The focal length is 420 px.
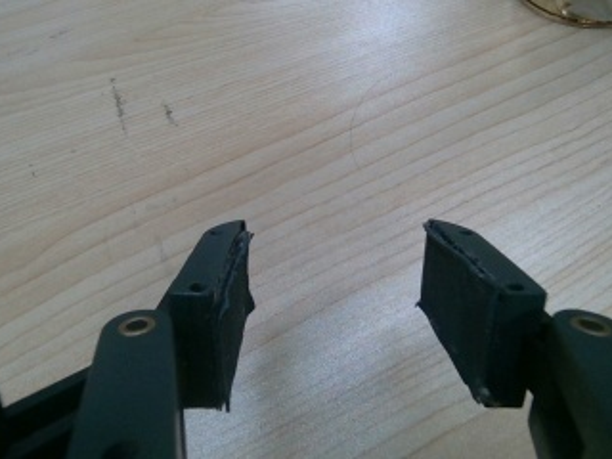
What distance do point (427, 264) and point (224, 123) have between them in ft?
0.386

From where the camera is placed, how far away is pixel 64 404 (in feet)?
0.206

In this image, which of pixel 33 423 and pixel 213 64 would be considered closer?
pixel 33 423

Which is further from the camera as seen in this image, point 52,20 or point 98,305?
point 52,20

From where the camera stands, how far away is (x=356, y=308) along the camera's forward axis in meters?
0.137

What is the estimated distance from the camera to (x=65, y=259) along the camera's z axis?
0.153 metres

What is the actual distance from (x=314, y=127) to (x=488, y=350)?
4.93 inches

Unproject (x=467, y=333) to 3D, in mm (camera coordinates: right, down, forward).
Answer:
(32, 21, 84)

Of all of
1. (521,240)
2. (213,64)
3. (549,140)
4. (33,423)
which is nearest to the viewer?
(33,423)

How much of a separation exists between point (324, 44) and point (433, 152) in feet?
0.271

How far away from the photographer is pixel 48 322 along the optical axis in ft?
0.462

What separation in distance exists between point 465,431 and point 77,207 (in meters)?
0.159

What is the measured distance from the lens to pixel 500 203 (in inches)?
6.09

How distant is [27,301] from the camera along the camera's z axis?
14.5 centimetres

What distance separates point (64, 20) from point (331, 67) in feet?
0.524

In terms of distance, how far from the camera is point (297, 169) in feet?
0.550

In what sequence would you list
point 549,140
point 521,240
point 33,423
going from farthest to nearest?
point 549,140 → point 521,240 → point 33,423

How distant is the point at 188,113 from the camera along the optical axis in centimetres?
18.7

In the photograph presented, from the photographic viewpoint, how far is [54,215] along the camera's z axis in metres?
0.163

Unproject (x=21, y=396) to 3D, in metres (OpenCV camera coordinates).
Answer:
(-0.091, 0.053, 0.128)

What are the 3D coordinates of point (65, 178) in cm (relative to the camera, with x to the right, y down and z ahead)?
(-10.2, -2.2, 17.2)

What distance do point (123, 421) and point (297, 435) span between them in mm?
82

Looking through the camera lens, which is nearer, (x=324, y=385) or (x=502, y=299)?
(x=502, y=299)
